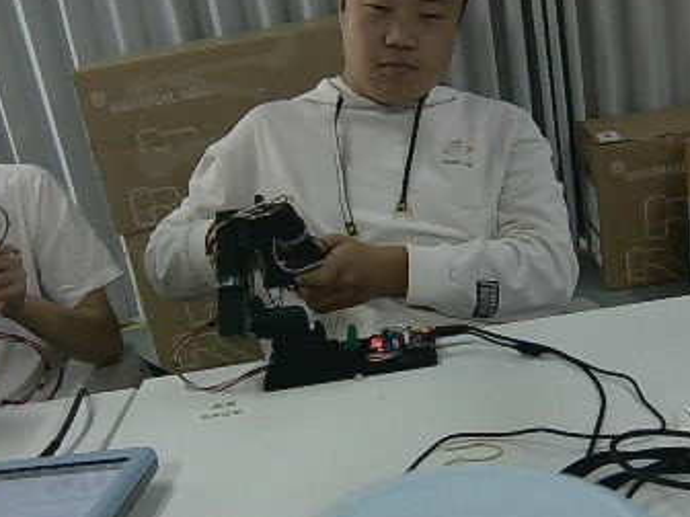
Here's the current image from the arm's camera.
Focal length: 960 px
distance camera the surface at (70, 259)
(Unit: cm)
150.1 centimetres

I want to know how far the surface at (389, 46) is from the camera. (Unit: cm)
133.9 centimetres

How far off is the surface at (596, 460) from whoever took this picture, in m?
0.771 metres

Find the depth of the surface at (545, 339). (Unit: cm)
105.2 centimetres

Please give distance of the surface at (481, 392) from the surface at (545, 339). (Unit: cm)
13.0 centimetres

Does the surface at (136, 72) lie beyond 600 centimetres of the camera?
nope

